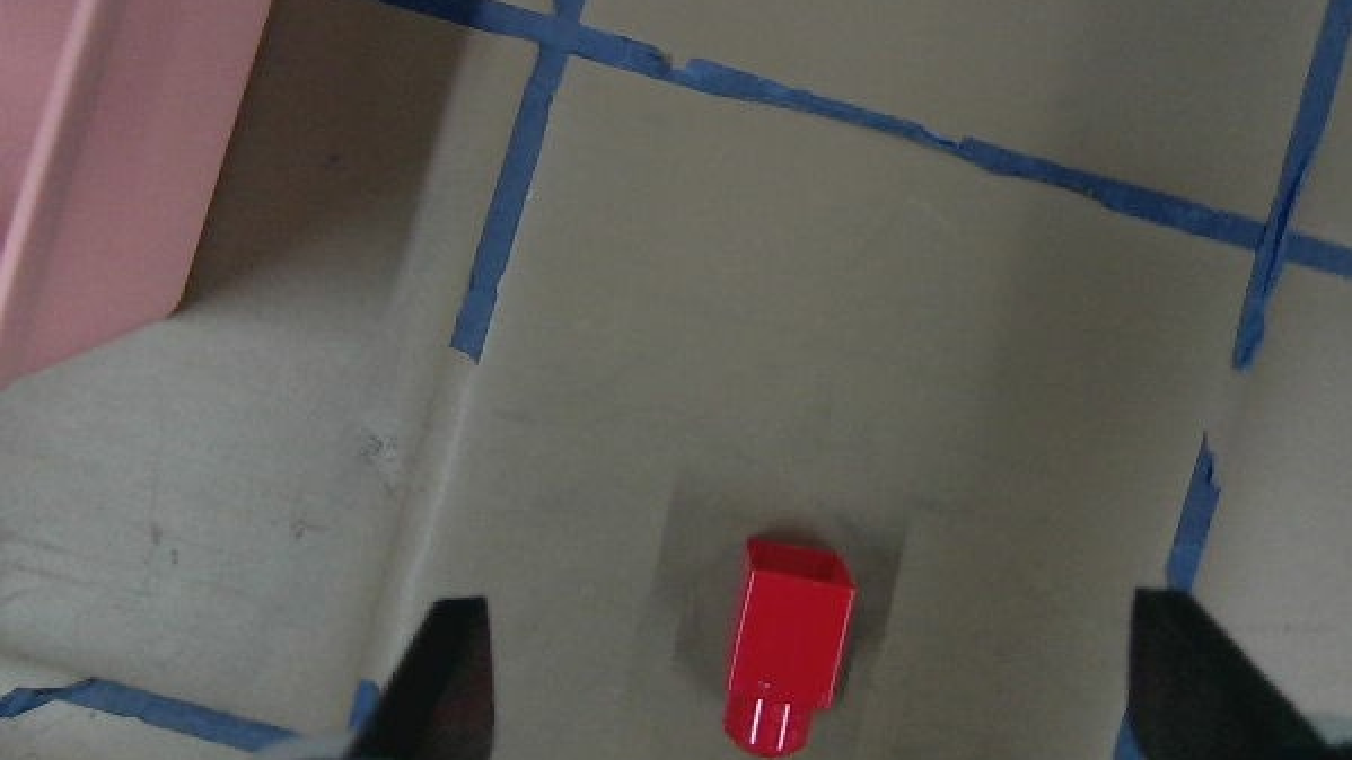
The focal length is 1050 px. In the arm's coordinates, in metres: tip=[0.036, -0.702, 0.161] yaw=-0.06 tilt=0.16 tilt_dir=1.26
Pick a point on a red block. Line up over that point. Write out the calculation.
Red block: at (800, 589)
Where the gripper would land: (747, 448)
Error right in the image ≈ 0.013 m
Error up in the image ≈ -0.035 m
Image right, in the arm's axes = (cos(yaw), sin(yaw)) = (cos(-0.06), sin(-0.06)) = (0.998, -0.060)
Image up, in the arm's axes = (-sin(yaw), cos(yaw)) = (0.060, 0.998)
Move = error right * image right + error up * image up = 0.013 * (0.998, -0.060) + (-0.035) * (0.060, 0.998) = (0.011, -0.036) m
New position = tip + move = (0.036, -0.702) + (0.011, -0.036) = (0.047, -0.738) m
Length of the move = sqrt(0.011^2 + (-0.036)^2) = 0.038 m
Lined up to begin with (within 0.02 m)? 0.038 >= 0.02, so no
